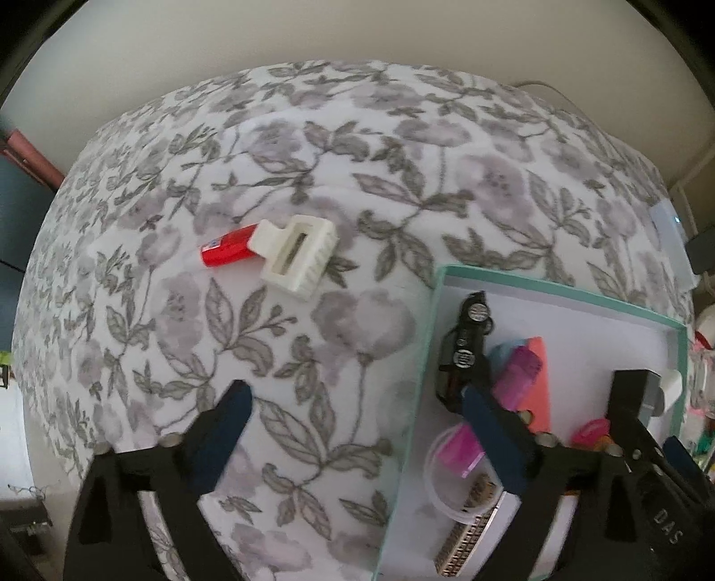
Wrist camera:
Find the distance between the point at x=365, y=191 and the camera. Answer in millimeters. 203 mm
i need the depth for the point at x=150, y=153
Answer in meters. 0.265 m
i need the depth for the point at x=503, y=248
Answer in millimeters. 181 mm
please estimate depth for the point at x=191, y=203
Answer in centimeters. 22.1 cm
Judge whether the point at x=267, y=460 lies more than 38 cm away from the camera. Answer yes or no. no
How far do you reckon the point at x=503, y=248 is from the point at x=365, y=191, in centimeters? 11.6 cm
